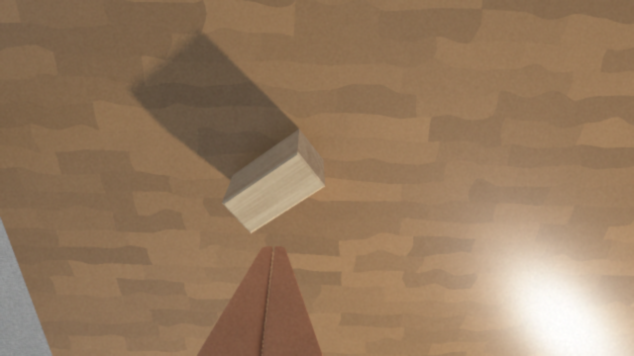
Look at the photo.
* **the spot at (458, 290) vertical displacement from fingertip boresight, wrist camera:** 15.1 cm down
* **offset to the spot at (466, 327), gripper frame:** 16.4 cm right; 19.8 cm down; 15.2 cm forward
* **fingertips to the block along approach axis:** 10.4 cm
* **the spot at (553, 28) gripper-relative location:** 17.4 cm right; 7.0 cm up; 14.1 cm forward
* **the spot at (458, 290) along-axis offset from the jaw tips:** 15.0 cm
* **end effector lateral offset to the spot at (458, 290):** 14.8 cm right
